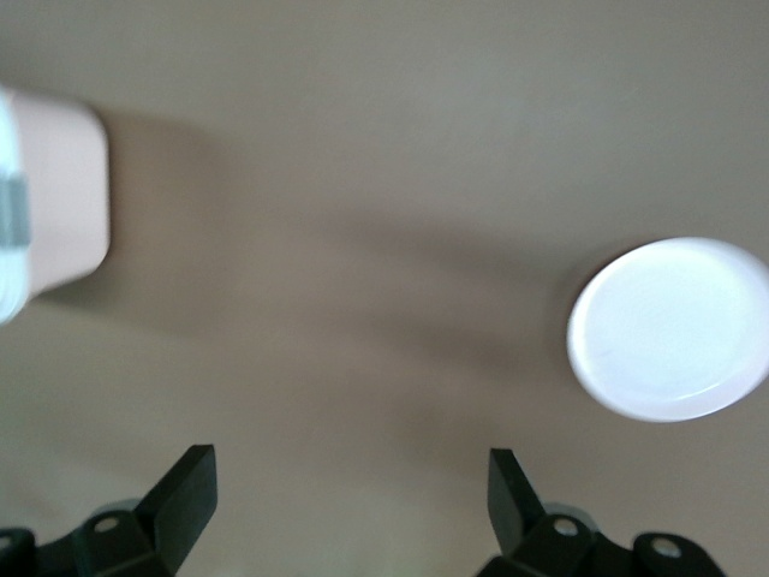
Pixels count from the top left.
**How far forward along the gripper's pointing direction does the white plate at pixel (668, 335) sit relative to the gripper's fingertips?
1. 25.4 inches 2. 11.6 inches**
2

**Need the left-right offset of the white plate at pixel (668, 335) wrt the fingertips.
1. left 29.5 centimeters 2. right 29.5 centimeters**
2

